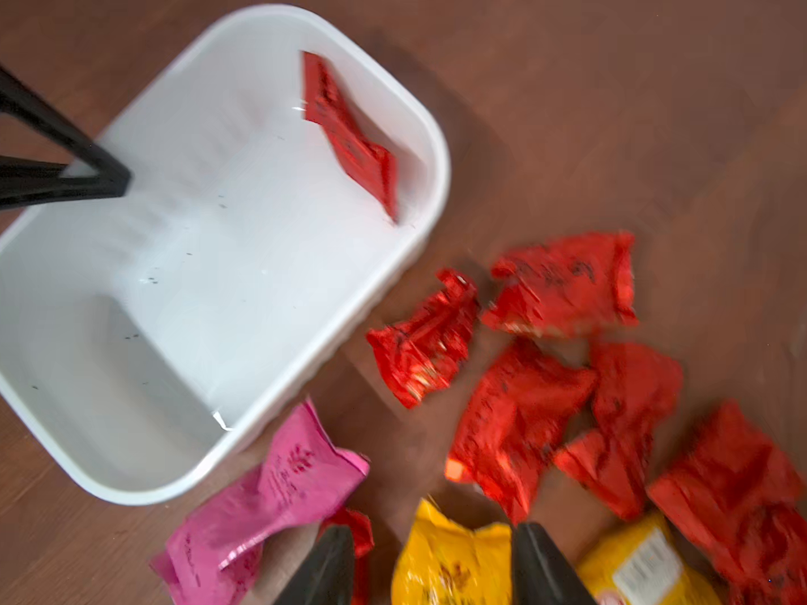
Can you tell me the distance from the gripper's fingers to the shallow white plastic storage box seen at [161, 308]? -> Around 25.5 cm.
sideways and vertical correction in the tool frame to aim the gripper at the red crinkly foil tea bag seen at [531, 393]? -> Right 5.0 cm, down 3.4 cm.
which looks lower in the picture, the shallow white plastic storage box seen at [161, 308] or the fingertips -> The fingertips.
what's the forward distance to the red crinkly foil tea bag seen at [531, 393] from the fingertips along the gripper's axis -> Around 11.4 cm.
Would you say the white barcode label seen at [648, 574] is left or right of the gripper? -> Right.
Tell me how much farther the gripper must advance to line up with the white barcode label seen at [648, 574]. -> Around 6.0 cm.
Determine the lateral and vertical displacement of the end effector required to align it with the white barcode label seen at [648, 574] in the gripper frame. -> Right 10.5 cm, down 10.1 cm.
